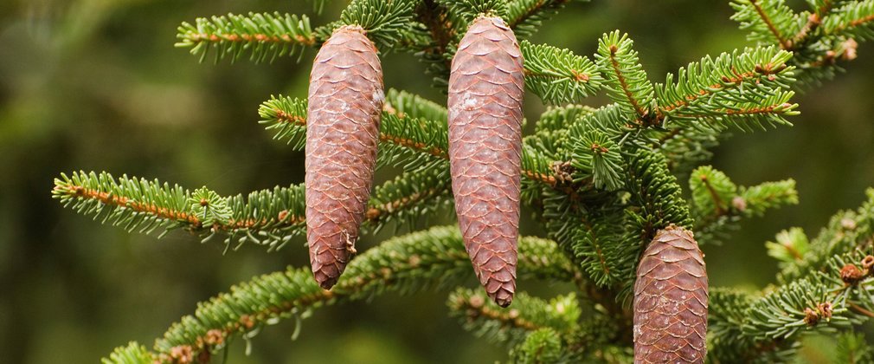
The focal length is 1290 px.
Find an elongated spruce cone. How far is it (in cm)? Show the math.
Position in the image: (489, 152)
Endpoints: (484, 17), (499, 303)
Apparent span = √((499 − 484)² + (303 − 17)²) = 286 px
True span ≈ 12.3 cm
Distance = focal length × true span ÷ apparent span = 1290 × 12.3 ÷ 286 = 55.5 cm
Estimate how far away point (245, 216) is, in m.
0.642
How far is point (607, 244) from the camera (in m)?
0.634
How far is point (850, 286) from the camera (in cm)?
64.2
